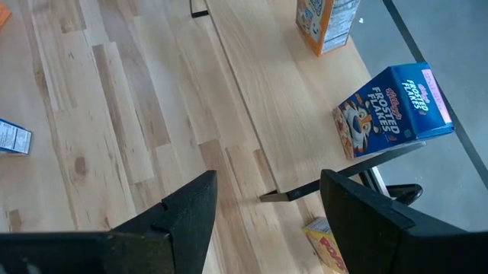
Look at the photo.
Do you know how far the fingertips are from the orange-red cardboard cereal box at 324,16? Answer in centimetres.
~26 cm
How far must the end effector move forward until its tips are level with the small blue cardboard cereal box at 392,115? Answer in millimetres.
~137 mm
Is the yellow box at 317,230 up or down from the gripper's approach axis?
down
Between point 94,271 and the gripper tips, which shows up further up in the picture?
the gripper tips
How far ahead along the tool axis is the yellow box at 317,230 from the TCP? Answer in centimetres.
~21 cm
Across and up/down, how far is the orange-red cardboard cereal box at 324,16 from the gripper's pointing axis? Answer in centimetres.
8 cm right, 9 cm up
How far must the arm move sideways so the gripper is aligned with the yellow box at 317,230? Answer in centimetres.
10 cm right
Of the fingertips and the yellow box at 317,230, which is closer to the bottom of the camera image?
the yellow box at 317,230
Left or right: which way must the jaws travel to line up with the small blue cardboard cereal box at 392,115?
right
